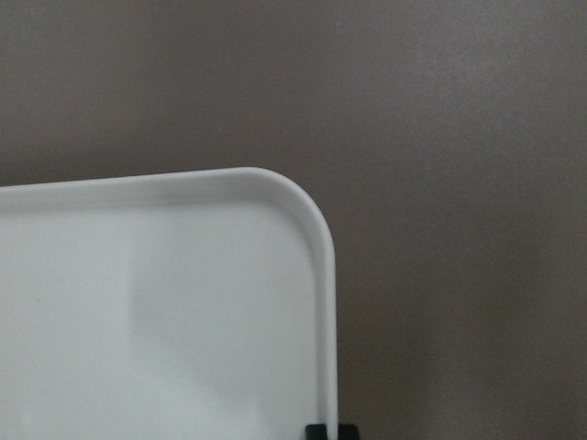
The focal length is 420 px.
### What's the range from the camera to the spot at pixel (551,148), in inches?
8.9 in.

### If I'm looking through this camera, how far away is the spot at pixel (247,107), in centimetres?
25.5 cm.

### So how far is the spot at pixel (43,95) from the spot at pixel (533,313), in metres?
0.324 m.

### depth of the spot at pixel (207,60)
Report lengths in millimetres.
263 mm.

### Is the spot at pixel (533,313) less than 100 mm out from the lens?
No.

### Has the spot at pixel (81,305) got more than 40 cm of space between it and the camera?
No.

